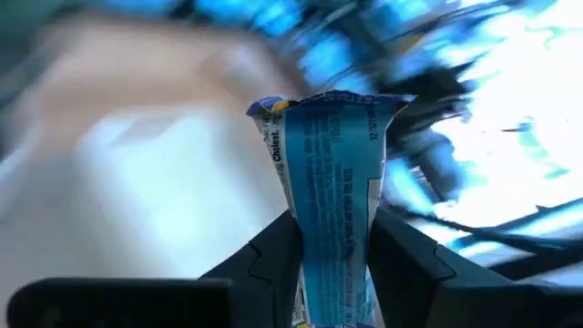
Range to the blue-wrapped granola bar at (330, 182)? Answer in metres. It's roughly 0.079 m from the lens.
Estimate depth: the surface at (325, 286). Answer in metres. Maybe 0.092 m.
Let me check the distance from the surface at (325, 286) to the blue-wrapped granola bar at (330, 182). Answer in metres. 0.036 m
the depth at the surface at (139, 136)? Answer in metres. 0.291 m from the camera.
Give me the depth of the surface at (32, 226). Answer in metres. About 0.242 m from the camera.
Is distance camera to the surface at (237, 214) smaller than 0.24 m? Reply YES or NO. NO
Camera distance of the surface at (130, 133)? Answer in metres. Approximately 0.277 m.
